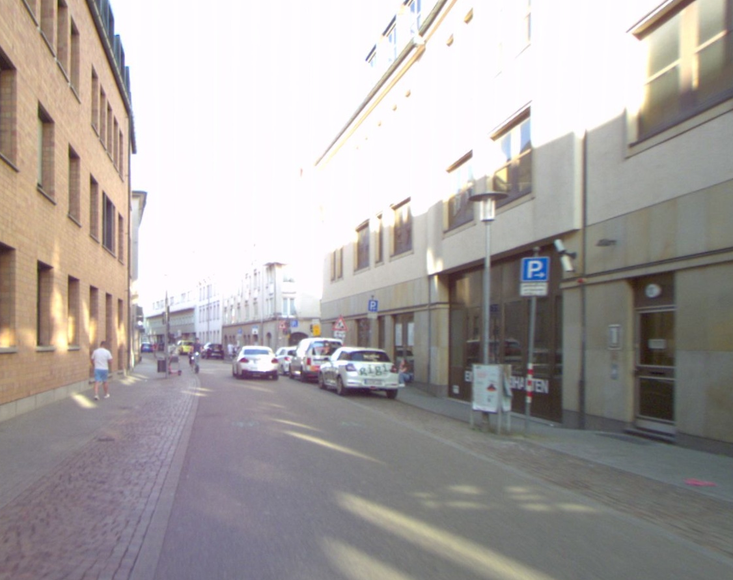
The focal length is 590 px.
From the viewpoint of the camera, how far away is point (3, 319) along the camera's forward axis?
10657mm

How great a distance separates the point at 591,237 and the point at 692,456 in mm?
4544

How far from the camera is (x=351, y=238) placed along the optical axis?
101 ft

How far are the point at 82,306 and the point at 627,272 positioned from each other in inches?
544

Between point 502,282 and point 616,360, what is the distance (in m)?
5.61

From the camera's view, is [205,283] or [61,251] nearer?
[61,251]

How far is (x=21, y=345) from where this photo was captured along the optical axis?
36.2 feet

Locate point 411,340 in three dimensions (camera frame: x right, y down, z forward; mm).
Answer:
(1319, 1964, 23551)

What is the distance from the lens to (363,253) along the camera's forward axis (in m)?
30.1

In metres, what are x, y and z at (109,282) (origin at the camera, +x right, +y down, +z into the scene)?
(-9.99, -0.36, 21.38)

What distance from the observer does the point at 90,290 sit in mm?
17962

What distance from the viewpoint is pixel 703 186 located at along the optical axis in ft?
35.2

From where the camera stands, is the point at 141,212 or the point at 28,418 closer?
the point at 28,418

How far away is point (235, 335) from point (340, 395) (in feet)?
147

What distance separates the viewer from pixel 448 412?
664 inches

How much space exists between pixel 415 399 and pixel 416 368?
2.32 m

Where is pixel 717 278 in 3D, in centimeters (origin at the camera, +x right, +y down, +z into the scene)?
(471, -8, 1028)

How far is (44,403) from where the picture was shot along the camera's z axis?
12591 mm

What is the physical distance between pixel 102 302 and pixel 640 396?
16.3 meters

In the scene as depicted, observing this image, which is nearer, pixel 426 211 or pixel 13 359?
pixel 13 359

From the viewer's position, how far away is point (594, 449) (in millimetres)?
11248

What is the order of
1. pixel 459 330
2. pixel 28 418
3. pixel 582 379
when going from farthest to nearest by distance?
pixel 459 330
pixel 582 379
pixel 28 418

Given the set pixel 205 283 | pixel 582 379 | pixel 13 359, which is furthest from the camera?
pixel 205 283
